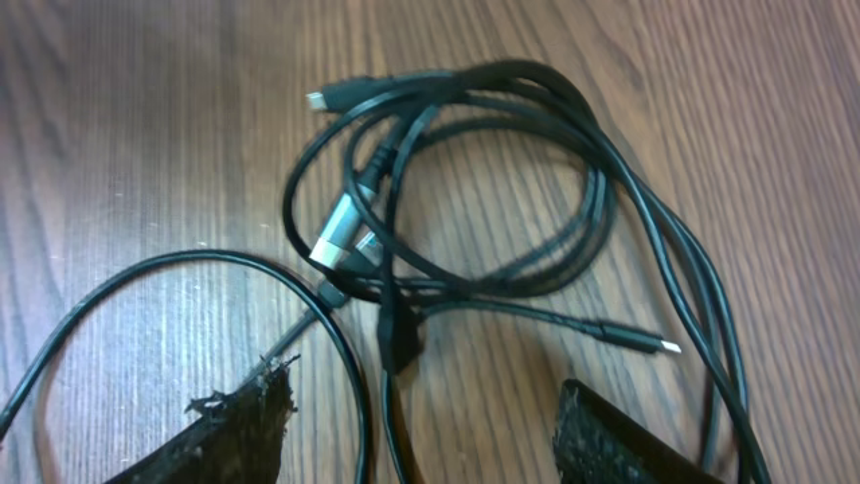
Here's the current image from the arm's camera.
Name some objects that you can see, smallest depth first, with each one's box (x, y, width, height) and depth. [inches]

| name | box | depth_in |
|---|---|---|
| black usb cable | [282, 61, 488, 422] | 7.1 |
| black usb cable | [0, 249, 372, 234] | 7.5 |

